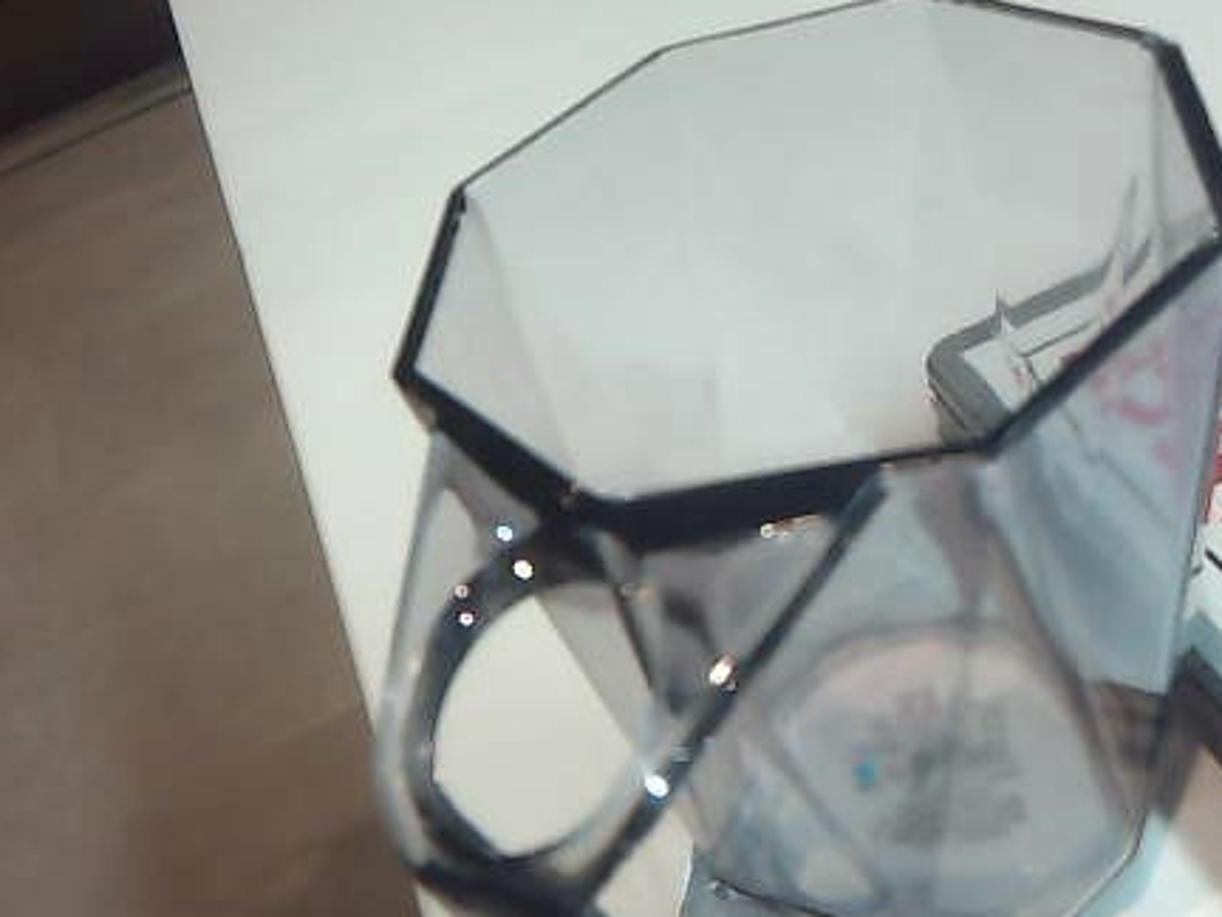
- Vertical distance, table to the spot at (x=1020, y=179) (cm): 8
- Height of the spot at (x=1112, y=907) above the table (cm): 0
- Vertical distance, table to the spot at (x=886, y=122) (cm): 9
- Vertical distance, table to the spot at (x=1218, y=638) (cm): 2
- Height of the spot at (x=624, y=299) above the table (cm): 8
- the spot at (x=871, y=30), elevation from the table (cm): 10
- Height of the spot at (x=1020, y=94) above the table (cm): 9
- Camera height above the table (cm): 17
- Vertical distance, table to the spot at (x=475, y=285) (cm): 10
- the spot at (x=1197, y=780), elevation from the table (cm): 0
